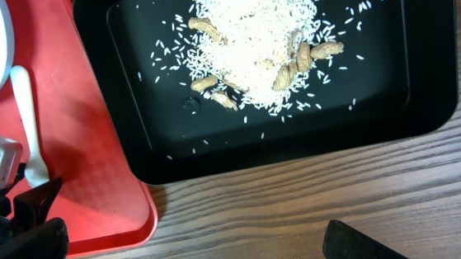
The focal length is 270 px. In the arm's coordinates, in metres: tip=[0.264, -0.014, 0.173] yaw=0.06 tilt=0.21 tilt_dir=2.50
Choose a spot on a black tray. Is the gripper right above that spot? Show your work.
Black tray: pixel (400, 83)
Going straight down, the gripper lands at: (225, 116)
Offset right in the picture ≈ 0.149 m
Offset up in the picture ≈ 0.037 m
Picture right, in the arm's axes = (cos(yaw), sin(yaw)) = (cos(0.06), sin(0.06)) = (0.998, 0.060)
Picture up, in the arm's axes = (-sin(yaw), cos(yaw)) = (-0.060, 0.998)
Move = offset right × picture right + offset up × picture up = 0.149 × (0.998, 0.060) + 0.037 × (-0.060, 0.998) = (0.146, 0.046) m
Target = tip + move = (0.264, -0.014) + (0.146, 0.046) = (0.410, 0.032) m
Distance to move = √(0.146² + 0.046²) = 0.153 m
Lined up (within 0.02 m)? 0.153 ≥ 0.02, so no
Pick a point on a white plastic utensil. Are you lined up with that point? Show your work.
White plastic utensil: pixel (37, 175)
Going straight down, the gripper lands at: (225, 116)
Offset right in the picture ≈ -0.224 m
Offset up in the picture ≈ -0.084 m
Picture right, in the arm's axes = (cos(yaw), sin(yaw)) = (cos(0.06), sin(0.06)) = (0.998, 0.060)
Picture up, in the arm's axes = (-sin(yaw), cos(yaw)) = (-0.060, 0.998)
Move = offset right × picture right + offset up × picture up = -0.224 × (0.998, 0.060) + (-0.084) × (-0.060, 0.998) = (-0.219, -0.097) m
Target = tip + move = (0.264, -0.014) + (-0.219, -0.097) = (0.045, -0.111) m
Distance to move = √((-0.219)² + (-0.097)²) = 0.240 m
Lined up (within 0.02 m)? 0.240 ≥ 0.02, so no
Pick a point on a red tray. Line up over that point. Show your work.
Red tray: pixel (103, 204)
Going straight down, the gripper lands at: (225, 116)
Offset right in the picture ≈ -0.142 m
Offset up in the picture ≈ -0.119 m
Picture right, in the arm's axes = (cos(yaw), sin(yaw)) = (cos(0.06), sin(0.06)) = (0.998, 0.060)
Picture up, in the arm's axes = (-sin(yaw), cos(yaw)) = (-0.060, 0.998)
Move = offset right × picture right + offset up × picture up = -0.142 × (0.998, 0.060) + (-0.119) × (-0.060, 0.998) = (-0.135, -0.127) m
Target = tip + move = (0.264, -0.014) + (-0.135, -0.127) = (0.129, -0.141) m
Distance to move = √((-0.135)² + (-0.127)²) = 0.185 m
Lined up already (within 0.02 m)? 0.185 ≥ 0.02, so no
